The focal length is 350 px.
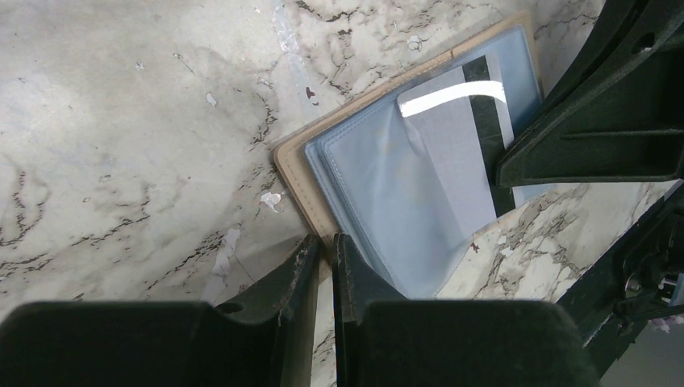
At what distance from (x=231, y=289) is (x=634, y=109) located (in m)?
0.197

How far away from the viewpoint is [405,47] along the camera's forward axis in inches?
6.47

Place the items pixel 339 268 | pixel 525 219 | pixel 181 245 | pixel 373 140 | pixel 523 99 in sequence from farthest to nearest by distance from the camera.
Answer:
pixel 525 219 → pixel 523 99 → pixel 373 140 → pixel 181 245 → pixel 339 268

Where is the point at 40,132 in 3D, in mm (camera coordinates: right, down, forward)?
(-90, -19, 102)

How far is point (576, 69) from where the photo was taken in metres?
0.171

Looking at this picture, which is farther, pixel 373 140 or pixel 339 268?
pixel 373 140

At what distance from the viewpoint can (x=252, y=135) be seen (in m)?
0.134

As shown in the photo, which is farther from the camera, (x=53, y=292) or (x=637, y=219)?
(x=637, y=219)

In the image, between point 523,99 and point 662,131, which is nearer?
point 662,131

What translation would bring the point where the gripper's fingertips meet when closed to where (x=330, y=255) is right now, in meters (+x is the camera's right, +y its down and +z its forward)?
(0.000, 0.007, 0.006)

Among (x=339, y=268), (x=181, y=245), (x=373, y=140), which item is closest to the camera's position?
(x=339, y=268)

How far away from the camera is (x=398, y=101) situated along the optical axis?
0.157 meters

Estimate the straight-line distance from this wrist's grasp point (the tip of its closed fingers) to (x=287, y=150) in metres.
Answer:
0.042

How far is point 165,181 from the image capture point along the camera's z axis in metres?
0.121

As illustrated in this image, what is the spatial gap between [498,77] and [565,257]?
0.168 m

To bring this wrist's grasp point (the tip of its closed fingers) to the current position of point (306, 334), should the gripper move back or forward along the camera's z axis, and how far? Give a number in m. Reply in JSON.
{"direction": "back", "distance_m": 0.050}

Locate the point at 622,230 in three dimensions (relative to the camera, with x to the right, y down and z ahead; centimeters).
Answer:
(25.1, 3.0, 31.3)

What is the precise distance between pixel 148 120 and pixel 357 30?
92 mm

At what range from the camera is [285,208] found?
0.477ft

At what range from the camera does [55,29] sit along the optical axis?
0.331ft

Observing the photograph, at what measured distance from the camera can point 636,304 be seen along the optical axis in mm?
325

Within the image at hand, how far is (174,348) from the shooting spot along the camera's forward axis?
31 millimetres

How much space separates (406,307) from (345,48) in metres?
0.137

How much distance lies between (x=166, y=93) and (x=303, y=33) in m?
0.057

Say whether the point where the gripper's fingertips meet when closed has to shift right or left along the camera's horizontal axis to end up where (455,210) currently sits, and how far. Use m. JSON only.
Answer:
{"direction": "right", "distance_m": 0.064}

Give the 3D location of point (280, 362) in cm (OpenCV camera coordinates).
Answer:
(-1.1, 2.9, 6.0)

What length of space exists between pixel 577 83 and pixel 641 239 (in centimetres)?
24.5
